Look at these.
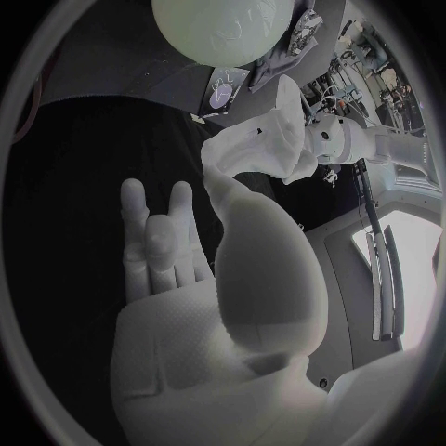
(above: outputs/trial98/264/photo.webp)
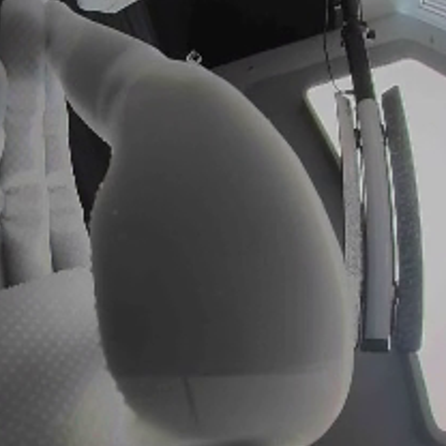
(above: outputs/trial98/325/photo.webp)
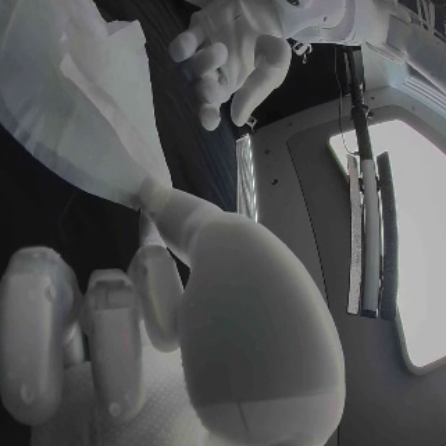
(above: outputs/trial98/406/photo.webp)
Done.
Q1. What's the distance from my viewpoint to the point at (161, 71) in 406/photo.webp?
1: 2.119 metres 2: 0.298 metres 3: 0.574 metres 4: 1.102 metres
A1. 4

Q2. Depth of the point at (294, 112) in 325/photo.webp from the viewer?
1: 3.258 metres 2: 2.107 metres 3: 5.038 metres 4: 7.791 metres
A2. 2

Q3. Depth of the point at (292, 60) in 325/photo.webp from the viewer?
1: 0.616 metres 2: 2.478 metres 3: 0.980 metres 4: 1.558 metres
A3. 2

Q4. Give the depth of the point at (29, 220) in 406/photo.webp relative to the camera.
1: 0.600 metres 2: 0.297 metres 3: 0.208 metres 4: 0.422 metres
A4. 2

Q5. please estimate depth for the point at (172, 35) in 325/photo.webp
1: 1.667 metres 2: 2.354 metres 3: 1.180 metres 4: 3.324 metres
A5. 2

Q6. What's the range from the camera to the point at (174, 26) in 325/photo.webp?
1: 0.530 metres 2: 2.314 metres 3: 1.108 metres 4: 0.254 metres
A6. 2

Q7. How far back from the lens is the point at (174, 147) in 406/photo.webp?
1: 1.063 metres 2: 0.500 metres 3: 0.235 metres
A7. 1

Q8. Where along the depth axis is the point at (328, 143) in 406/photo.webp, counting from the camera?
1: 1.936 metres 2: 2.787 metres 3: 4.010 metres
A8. 1

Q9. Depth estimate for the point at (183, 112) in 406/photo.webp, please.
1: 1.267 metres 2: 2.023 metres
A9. 1

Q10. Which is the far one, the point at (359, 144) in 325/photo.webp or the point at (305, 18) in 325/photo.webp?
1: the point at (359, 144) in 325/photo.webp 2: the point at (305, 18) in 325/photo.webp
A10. 2

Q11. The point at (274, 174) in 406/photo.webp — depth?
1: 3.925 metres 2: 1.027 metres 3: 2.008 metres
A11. 3

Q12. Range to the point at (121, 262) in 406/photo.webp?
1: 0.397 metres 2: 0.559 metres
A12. 2

